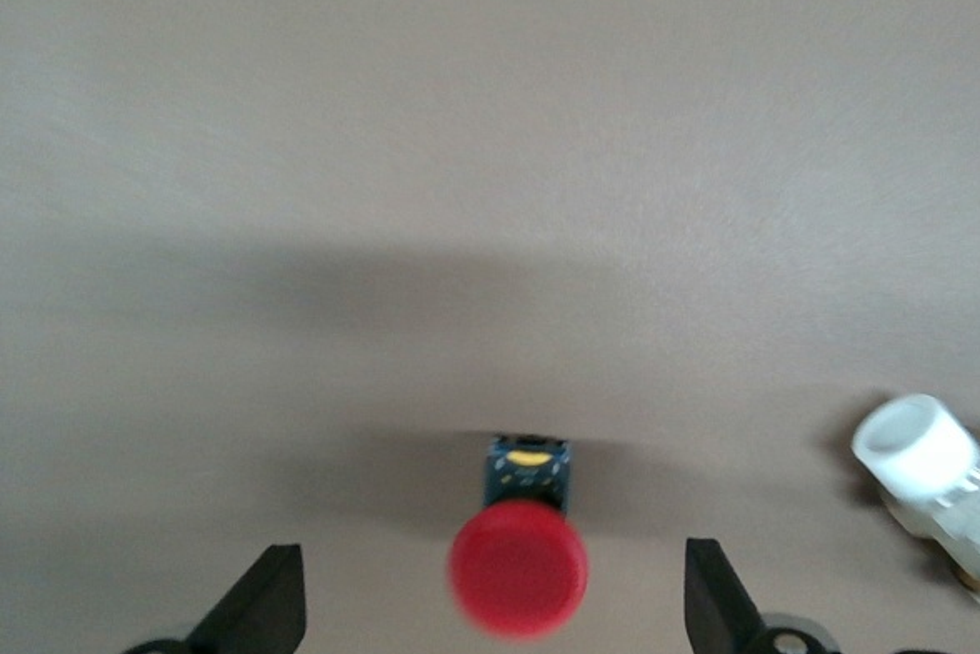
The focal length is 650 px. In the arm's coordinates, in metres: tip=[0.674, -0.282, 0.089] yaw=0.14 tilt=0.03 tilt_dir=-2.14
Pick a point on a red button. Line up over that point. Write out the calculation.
Red button: at (519, 568)
Spot straight below the gripper: (501, 535)
Gap right in the image ≈ 0.005 m
Gap up in the image ≈ -0.010 m
Image right, in the arm's axes = (cos(yaw), sin(yaw)) = (cos(0.14), sin(0.14)) = (0.990, 0.140)
Image up, in the arm's axes = (-sin(yaw), cos(yaw)) = (-0.140, 0.990)
Move = gap right × image right + gap up × image up = 0.005 × (0.990, 0.140) + (-0.010) × (-0.140, 0.990) = (0.006, -0.009) m
New position = tip + move = (0.674, -0.282) + (0.006, -0.009) = (0.680, -0.291) m
Length of the move = √(0.006² + (-0.009)²) = 0.011 m
Lined up to begin with (within 0.02 m)? 0.011 < 0.02, so yes
